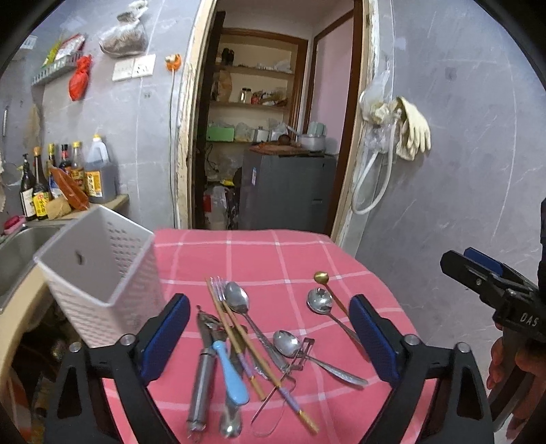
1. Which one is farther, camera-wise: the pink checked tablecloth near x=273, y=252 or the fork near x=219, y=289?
the pink checked tablecloth
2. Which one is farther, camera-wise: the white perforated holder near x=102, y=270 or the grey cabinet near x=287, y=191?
the grey cabinet
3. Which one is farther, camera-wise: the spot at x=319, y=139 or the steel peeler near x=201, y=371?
the spot at x=319, y=139
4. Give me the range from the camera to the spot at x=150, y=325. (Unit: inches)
I'd say 2.9 in.
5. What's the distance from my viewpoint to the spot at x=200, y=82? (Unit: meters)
Looks like 0.628 m.
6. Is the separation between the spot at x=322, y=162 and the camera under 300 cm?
yes
